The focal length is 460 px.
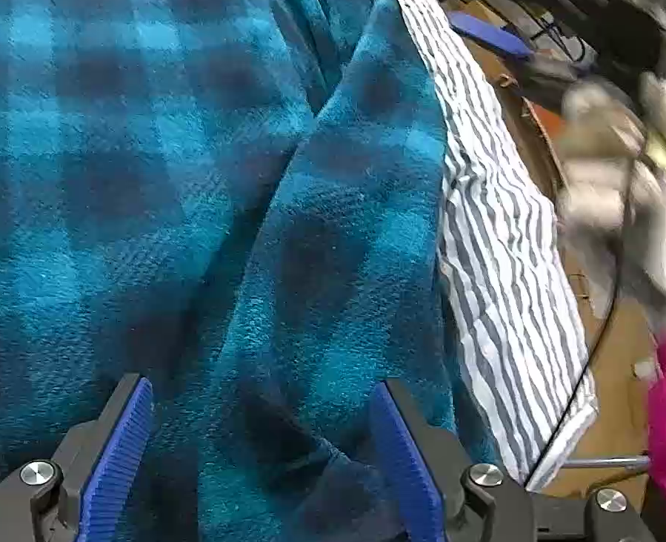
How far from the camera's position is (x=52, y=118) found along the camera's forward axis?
120 millimetres

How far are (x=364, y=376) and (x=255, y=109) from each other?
0.370ft

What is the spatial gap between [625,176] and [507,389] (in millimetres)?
172

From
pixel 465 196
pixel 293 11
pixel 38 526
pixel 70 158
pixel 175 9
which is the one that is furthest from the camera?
pixel 465 196

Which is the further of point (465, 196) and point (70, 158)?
point (465, 196)

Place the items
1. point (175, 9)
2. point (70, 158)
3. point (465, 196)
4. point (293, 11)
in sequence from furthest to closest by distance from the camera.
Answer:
point (465, 196) → point (293, 11) → point (175, 9) → point (70, 158)

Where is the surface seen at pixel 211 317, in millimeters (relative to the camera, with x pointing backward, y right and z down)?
(-139, -38, 15)

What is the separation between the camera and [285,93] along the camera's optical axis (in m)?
0.19

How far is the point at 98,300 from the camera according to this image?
0.12m

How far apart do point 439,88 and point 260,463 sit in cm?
34.9

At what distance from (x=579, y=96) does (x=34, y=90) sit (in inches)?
9.56

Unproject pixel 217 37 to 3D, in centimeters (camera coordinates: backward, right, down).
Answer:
(-17.8, -4.8, -10.4)

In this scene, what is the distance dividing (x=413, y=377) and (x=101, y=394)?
105 millimetres

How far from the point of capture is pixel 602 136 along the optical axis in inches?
7.18

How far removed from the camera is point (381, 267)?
0.526ft

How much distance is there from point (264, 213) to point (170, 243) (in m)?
0.04

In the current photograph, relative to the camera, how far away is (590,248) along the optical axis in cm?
19.4

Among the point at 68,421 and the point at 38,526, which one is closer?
the point at 38,526

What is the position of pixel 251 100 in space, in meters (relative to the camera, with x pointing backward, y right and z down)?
(-0.177, -0.032, -0.071)

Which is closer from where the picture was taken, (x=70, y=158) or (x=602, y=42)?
(x=70, y=158)

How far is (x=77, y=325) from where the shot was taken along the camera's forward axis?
4.30 inches

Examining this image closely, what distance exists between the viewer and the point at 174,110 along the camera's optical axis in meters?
0.15

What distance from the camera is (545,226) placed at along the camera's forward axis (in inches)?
16.42
